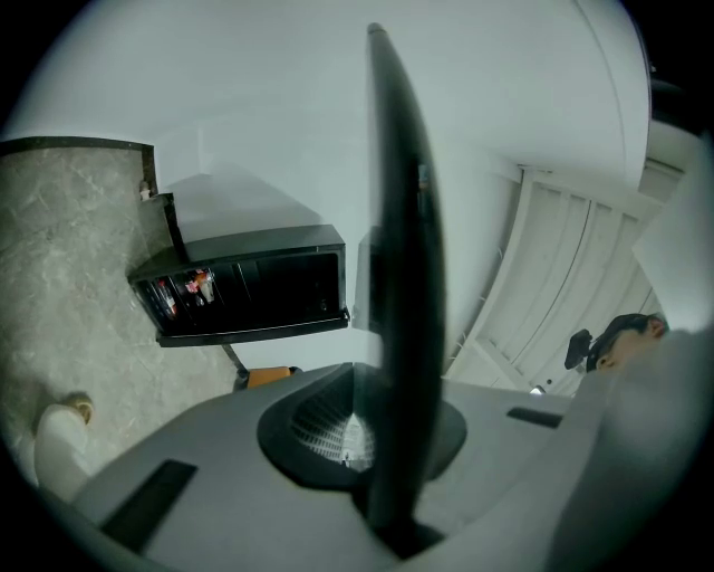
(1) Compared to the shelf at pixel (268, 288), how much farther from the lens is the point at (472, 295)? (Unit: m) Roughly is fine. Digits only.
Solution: 0.7
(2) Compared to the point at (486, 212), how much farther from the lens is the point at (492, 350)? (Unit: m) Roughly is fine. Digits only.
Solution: 0.4
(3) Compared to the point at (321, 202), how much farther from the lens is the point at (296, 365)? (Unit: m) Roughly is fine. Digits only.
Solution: 0.6
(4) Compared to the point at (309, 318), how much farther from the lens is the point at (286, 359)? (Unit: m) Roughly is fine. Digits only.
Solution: 0.6
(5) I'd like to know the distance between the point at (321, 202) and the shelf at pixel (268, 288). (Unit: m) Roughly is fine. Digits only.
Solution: 0.6
